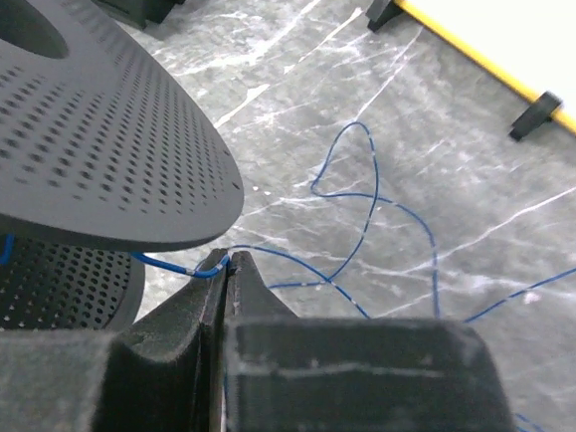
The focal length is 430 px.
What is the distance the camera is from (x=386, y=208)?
13.20 inches

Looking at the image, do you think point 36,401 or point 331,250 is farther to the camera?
point 331,250

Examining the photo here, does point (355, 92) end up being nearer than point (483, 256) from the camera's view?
No

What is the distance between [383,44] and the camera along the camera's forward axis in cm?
38.3

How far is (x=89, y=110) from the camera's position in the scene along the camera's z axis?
10.1 cm

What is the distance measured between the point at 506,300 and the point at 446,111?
0.150 metres

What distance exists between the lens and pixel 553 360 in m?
0.293

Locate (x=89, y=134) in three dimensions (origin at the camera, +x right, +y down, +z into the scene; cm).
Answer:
(-4.5, -1.8, 9.2)

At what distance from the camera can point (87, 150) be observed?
0.087 meters

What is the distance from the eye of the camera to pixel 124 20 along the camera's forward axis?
42.2 centimetres

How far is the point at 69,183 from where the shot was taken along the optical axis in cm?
7.5

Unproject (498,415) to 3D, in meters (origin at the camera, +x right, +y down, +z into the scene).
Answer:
(0.015, 0.014, 0.032)

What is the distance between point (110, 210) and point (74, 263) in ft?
0.276

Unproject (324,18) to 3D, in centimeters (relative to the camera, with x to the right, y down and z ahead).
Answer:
(3.3, -18.3, 39.9)

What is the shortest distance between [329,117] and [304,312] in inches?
6.32

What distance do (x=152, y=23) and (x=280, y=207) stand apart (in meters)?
0.241

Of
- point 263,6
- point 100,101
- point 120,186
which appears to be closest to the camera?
point 120,186

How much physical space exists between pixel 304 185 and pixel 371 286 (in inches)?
3.65

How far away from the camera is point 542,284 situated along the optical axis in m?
0.296

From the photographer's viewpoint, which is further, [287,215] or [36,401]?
[287,215]

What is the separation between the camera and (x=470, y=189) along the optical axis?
1.095 feet

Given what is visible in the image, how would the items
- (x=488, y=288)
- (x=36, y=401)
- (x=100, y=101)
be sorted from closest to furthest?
(x=36, y=401) → (x=100, y=101) → (x=488, y=288)

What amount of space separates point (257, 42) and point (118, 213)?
35.5 centimetres
